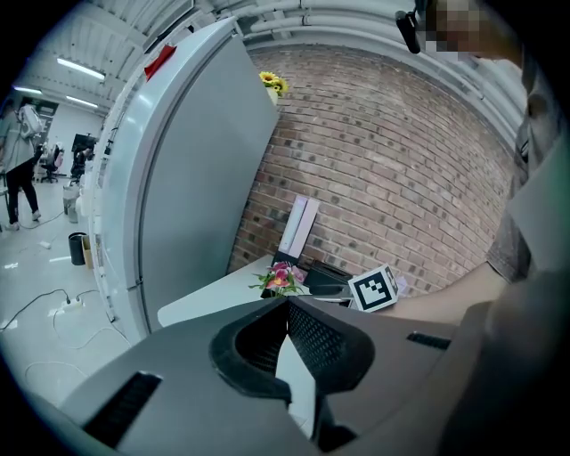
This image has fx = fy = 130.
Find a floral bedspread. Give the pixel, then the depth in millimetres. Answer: I can't see the floral bedspread here.
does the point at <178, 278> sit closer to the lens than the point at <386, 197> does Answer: Yes
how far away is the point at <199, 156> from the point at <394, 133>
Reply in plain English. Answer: approx 953 mm
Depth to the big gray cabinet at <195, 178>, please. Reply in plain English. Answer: It's roughly 363 mm from the lens.
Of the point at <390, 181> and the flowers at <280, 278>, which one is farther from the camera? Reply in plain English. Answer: The point at <390, 181> is further away.
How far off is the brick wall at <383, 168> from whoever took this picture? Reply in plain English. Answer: I'd say 576 mm.
